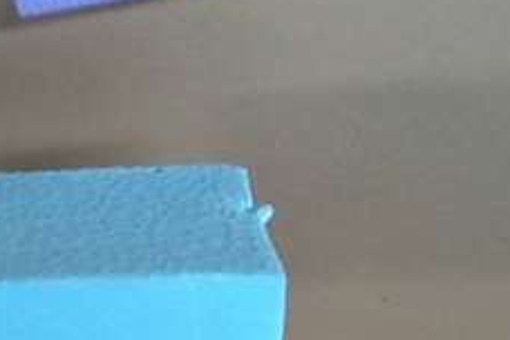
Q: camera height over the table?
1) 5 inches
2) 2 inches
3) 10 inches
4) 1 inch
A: 3) 10 inches
